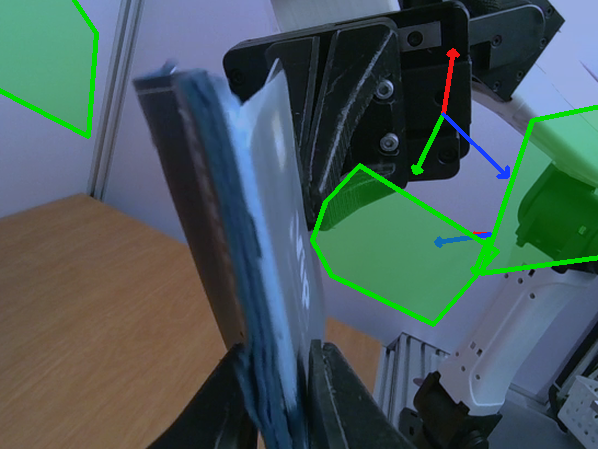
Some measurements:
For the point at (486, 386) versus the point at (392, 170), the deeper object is the point at (486, 386).
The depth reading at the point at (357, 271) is 83.6cm.
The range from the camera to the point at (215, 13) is 76.3cm.
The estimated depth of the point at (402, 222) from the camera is 78.8cm.
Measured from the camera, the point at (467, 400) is 48.2cm away.
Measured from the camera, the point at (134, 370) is 55.0cm away.
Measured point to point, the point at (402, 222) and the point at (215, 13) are 51.2cm apart.
